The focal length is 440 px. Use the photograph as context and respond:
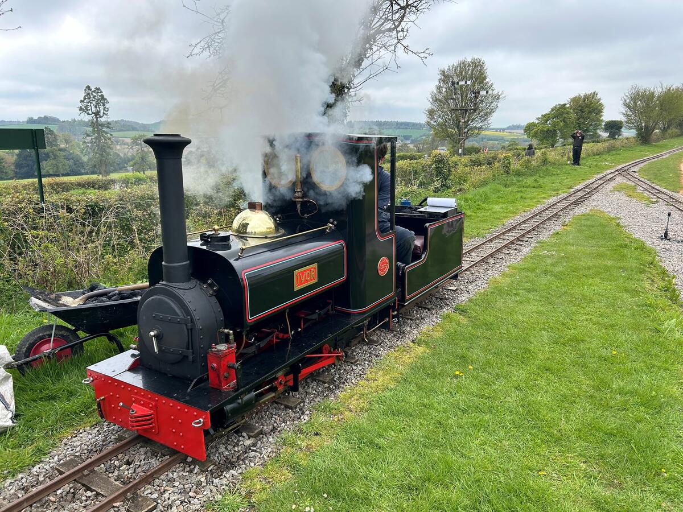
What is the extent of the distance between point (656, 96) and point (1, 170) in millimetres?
56163

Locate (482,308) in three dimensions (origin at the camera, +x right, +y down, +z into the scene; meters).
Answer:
(2.15, 0.81, 6.78)

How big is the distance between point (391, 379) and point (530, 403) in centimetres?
139

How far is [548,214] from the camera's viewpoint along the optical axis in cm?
1398

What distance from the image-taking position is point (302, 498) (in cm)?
313

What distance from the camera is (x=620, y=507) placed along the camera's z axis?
9.94 ft

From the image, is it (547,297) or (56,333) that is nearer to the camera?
(56,333)

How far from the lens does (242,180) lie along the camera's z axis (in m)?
5.27

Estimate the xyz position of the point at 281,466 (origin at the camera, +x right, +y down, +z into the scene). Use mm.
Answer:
(-471, 1651, 3479)

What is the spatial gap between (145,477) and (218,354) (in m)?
1.00

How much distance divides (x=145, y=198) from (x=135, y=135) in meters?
3.80

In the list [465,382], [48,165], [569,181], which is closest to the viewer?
[465,382]

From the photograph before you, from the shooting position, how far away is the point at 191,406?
3.20 meters

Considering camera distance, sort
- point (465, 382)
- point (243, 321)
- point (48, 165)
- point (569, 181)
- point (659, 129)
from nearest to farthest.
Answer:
1. point (243, 321)
2. point (465, 382)
3. point (48, 165)
4. point (569, 181)
5. point (659, 129)

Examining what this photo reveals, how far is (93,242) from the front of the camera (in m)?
7.14

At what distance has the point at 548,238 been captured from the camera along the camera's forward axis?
36.9ft

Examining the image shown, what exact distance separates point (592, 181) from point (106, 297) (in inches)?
880

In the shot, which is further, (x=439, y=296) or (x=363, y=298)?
(x=439, y=296)

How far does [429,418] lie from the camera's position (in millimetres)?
3988

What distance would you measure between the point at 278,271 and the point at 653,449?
3.39m

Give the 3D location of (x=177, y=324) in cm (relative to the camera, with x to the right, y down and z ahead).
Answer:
(-128, 53, 345)

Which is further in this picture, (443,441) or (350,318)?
(350,318)

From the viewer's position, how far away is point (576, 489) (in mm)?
3191
